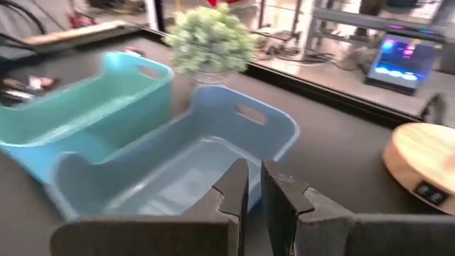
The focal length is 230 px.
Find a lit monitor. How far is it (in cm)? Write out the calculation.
Pixel: (398, 60)
Edges: (394, 90), (409, 37)
Size in the image = √((409 - 394)² + (90 - 37)²) = 55 px
True size ≈ 46.8 cm
Depth = focal length × true size / size in the image = 230 × 46.8 / 55 = 195.7 cm
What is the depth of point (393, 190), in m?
0.271
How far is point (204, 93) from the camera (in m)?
0.290
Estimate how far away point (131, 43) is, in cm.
63.7
